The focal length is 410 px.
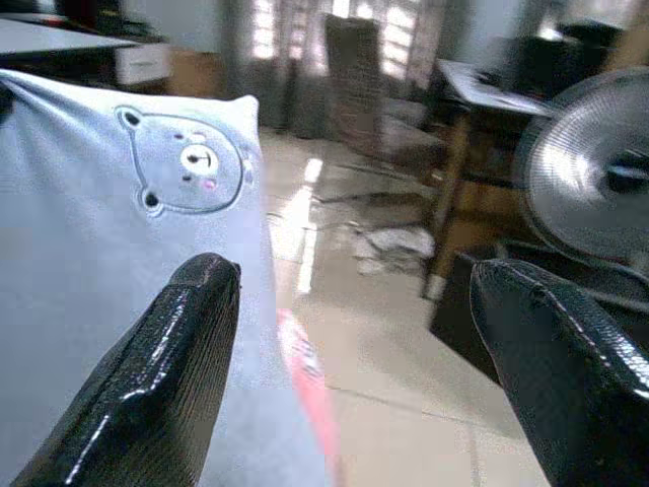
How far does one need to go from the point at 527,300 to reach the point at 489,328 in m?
0.019

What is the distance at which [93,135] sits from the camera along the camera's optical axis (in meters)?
0.233

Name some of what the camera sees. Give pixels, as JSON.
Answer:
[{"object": "table leg", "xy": [445, 213]}]

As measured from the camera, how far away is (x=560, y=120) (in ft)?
3.109

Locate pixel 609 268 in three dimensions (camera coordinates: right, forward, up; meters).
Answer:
(0.752, 1.080, -0.072)

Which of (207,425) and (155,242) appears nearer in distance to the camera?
(207,425)

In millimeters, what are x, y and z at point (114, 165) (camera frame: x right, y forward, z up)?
(-122, 238, 44)

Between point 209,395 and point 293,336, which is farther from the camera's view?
point 293,336

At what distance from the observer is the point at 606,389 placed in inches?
2.37

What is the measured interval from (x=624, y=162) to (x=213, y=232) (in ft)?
3.182

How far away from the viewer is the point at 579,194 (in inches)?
37.28

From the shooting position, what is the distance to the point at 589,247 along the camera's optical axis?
957 millimetres

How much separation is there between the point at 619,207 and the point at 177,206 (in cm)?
100.5

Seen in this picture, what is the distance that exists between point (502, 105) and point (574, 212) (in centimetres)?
33.8

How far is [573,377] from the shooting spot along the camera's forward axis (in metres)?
0.066

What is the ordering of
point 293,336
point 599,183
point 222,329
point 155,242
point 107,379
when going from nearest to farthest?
1. point 107,379
2. point 222,329
3. point 155,242
4. point 293,336
5. point 599,183

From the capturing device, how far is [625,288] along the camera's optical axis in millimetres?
1000

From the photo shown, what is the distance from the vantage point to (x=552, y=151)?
3.159ft
